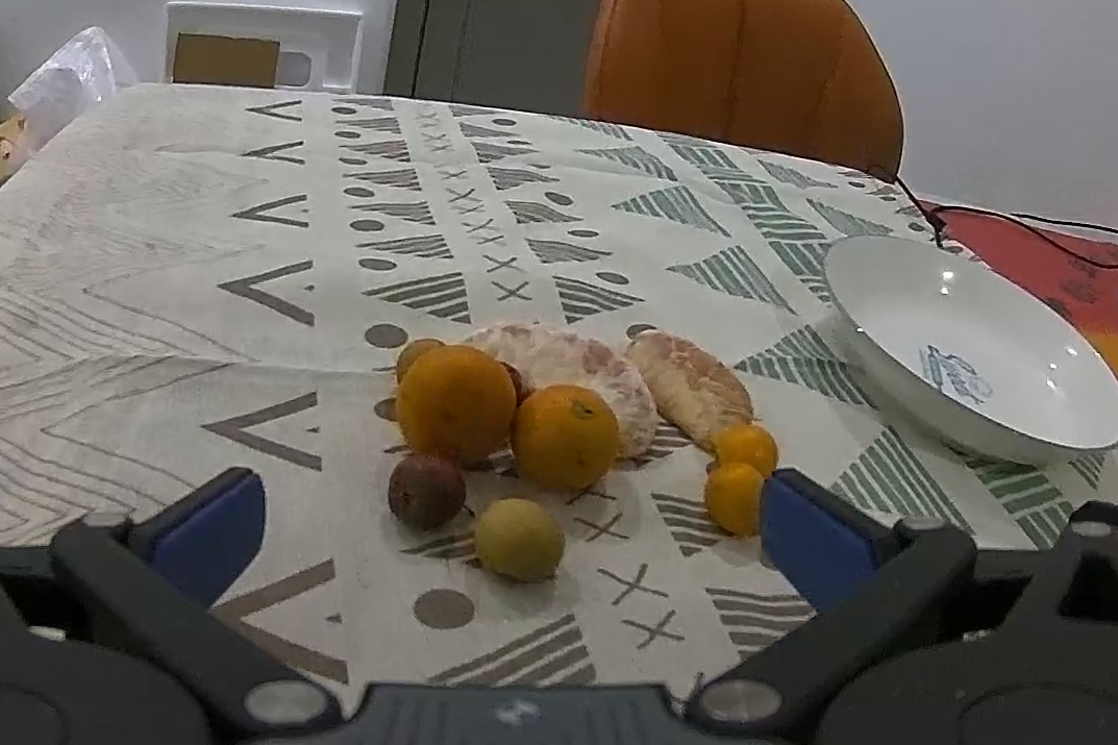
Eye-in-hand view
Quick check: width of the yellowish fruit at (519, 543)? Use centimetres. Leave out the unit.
2.9
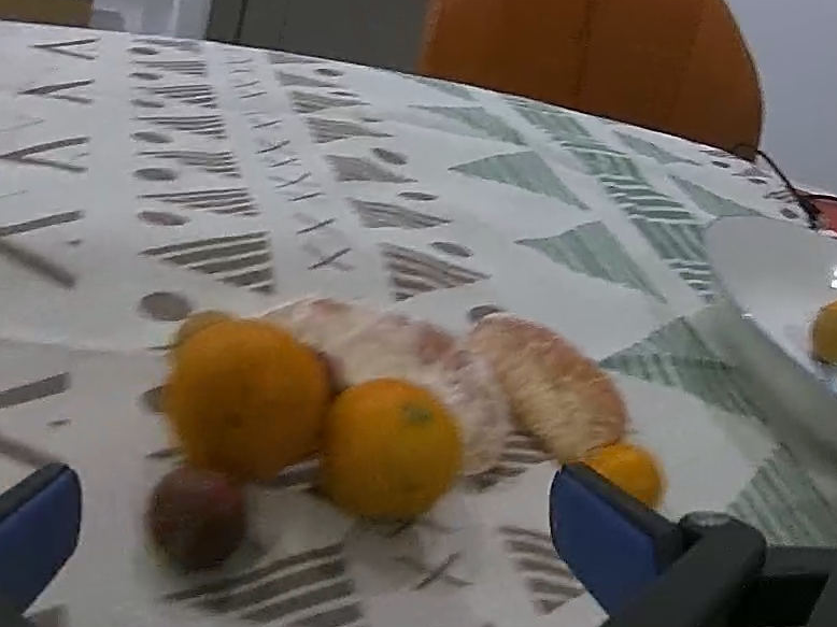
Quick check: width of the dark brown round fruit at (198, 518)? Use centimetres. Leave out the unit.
2.4
